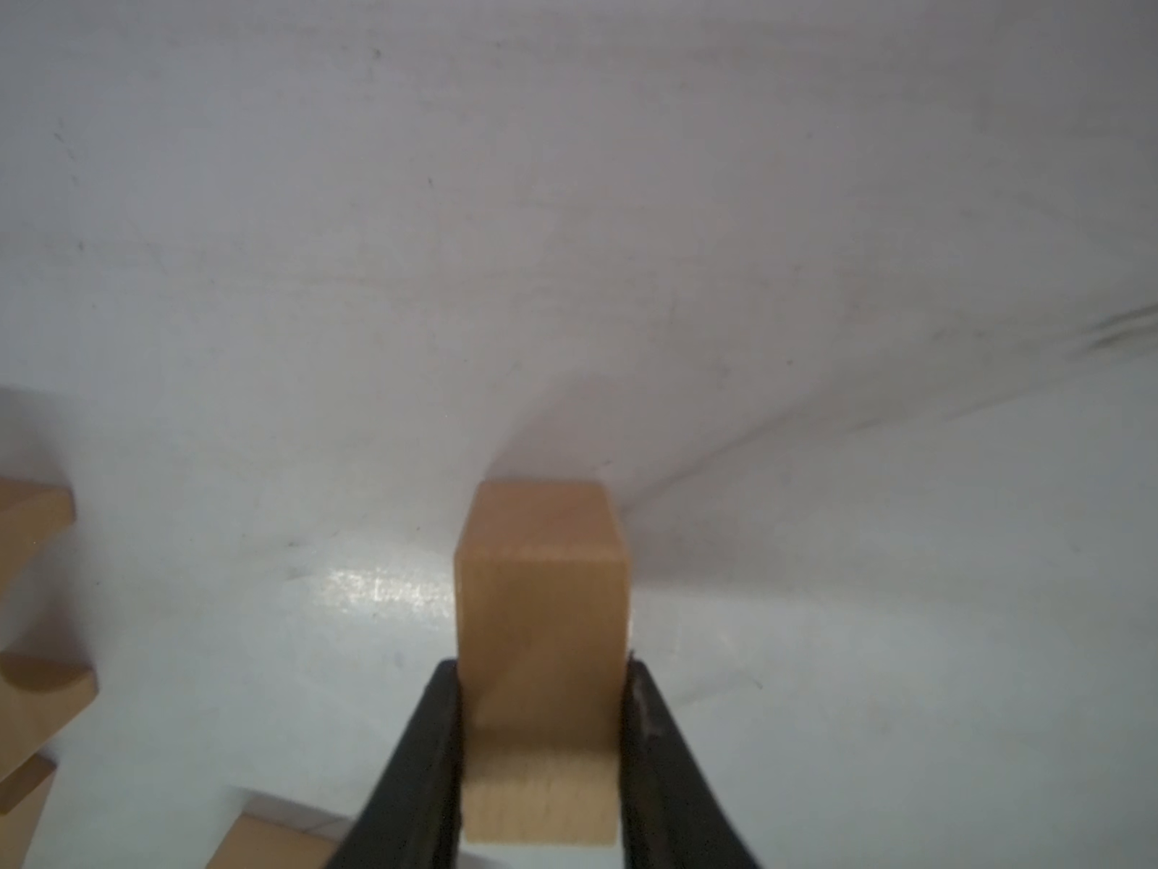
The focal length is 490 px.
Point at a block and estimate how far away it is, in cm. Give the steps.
Position in the image: (542, 565)
Edge pixels: (458, 662), (625, 662)
Apparent size = 625 - 458 = 167 px
Real size ≈ 2.9 cm
Distance = focal length × real size / apparent size = 490 × 2.9 / 167 = 8.5 cm
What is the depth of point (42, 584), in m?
0.127
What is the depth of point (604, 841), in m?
0.090
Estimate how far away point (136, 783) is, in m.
0.140
